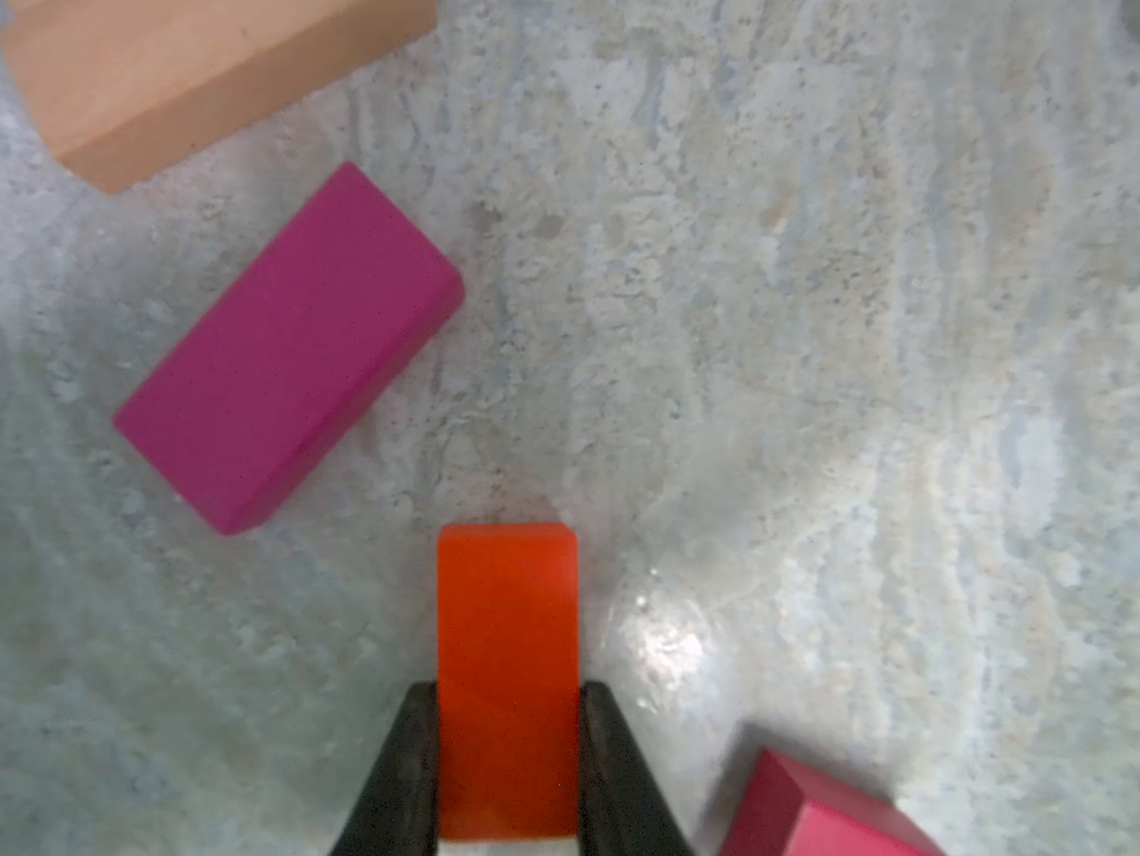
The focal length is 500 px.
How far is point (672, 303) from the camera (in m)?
0.097
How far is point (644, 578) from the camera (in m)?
0.097
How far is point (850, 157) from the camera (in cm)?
9.8
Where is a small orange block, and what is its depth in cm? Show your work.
Pixel: (506, 567)
Endpoints: (438, 682), (579, 681)
Span in the image = √((579 − 438)² + (682 − 681)²) = 141 px
Physical span ≈ 2.3 cm
Distance from the camera = focal length × physical span / span in the image = 500 × 2.3 / 141 = 8.2 cm
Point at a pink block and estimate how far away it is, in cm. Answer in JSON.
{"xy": [348, 292], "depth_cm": 8.4}
